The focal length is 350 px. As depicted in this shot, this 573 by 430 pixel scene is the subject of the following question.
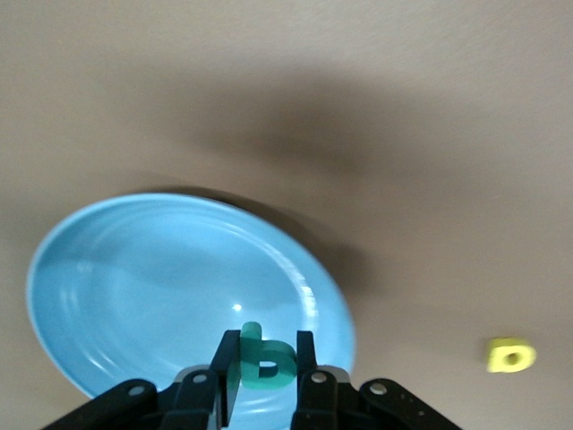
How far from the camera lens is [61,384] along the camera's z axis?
28.0 cm

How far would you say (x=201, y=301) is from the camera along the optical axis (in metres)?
0.223

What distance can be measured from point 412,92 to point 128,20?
13.4 cm

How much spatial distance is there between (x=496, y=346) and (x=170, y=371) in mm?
223

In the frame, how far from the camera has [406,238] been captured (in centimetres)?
19.6

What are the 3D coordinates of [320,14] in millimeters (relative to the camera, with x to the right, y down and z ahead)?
(14, -89, 150)

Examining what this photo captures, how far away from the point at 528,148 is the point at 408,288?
0.099 metres

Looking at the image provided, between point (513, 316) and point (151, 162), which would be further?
point (513, 316)

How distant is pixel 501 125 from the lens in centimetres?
16.5

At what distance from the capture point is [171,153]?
0.183 metres

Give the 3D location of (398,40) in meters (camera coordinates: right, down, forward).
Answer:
(0.048, -0.079, 0.152)

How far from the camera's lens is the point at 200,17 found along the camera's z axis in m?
0.154

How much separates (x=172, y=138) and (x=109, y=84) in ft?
0.126

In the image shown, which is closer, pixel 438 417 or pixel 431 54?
pixel 438 417

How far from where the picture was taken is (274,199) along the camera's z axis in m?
0.191

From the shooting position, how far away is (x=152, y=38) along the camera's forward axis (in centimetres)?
15.9
